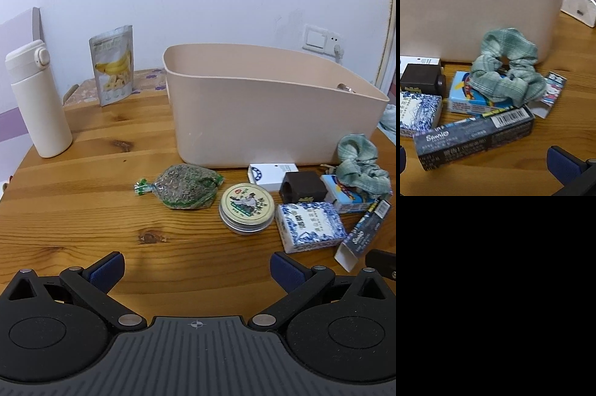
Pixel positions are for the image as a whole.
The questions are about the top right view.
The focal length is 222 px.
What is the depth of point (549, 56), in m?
0.307
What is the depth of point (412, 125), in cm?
19.4
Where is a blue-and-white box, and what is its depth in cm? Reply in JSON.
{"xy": [407, 111], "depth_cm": 20.4}
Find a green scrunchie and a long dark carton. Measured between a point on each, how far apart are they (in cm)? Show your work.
Green scrunchie: at (505, 68), depth ≈ 23.1 cm
Long dark carton: at (475, 137), depth ≈ 18.6 cm
Gap in the image plane ≈ 7.1 cm
Depth gap = 23.1 − 18.6 = 4.5 cm
Distance = √(gap in the image plane² + depth gap²) = √(7.1² + 4.5²) = 8.4 cm
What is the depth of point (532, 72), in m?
0.210
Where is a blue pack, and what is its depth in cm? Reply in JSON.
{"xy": [463, 98], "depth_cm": 21.7}
